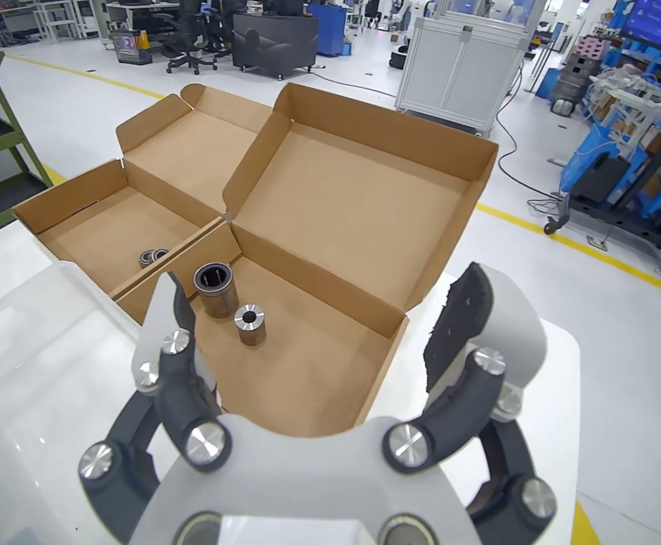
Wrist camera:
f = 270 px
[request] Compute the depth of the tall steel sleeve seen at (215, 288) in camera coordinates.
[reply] 34.7 cm
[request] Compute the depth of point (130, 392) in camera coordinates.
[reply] 32.4 cm
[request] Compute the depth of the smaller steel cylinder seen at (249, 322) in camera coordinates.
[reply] 36.8 cm
